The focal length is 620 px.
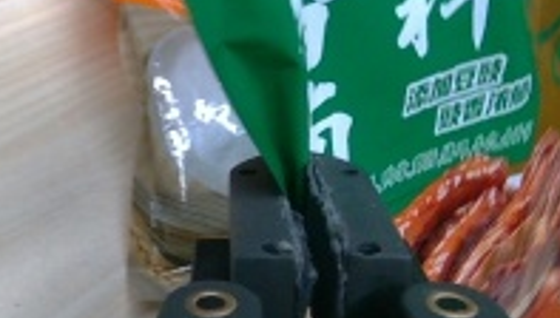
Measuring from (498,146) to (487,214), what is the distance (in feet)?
0.060

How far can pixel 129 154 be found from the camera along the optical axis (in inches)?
8.84

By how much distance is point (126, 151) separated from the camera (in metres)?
0.225

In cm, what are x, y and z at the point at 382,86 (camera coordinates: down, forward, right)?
(-1.3, 11.2, 1.8)

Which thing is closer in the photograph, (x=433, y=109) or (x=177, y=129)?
(x=433, y=109)

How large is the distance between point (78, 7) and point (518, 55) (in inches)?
7.48

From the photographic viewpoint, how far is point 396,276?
0.261 feet

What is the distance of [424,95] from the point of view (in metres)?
0.121

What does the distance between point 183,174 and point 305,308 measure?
0.122m

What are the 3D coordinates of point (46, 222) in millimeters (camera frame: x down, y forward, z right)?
(21, 196, -76)

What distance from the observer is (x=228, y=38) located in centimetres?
8.6

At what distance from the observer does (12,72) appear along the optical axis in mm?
229

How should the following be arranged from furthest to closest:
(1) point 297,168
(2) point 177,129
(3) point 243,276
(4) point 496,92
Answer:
(2) point 177,129
(4) point 496,92
(1) point 297,168
(3) point 243,276

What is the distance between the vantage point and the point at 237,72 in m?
0.089

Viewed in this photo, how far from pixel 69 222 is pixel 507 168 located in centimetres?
13.4

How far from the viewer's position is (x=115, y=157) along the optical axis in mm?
221

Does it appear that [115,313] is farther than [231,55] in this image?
Yes

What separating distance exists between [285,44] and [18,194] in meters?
0.145

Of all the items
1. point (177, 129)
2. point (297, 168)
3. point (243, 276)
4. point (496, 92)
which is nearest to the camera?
point (243, 276)

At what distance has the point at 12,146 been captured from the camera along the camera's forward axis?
0.210 meters

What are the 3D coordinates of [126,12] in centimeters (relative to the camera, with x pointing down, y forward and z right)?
(-5.4, 22.6, -5.7)

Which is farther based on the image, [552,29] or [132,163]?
[132,163]

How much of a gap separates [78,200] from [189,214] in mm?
40
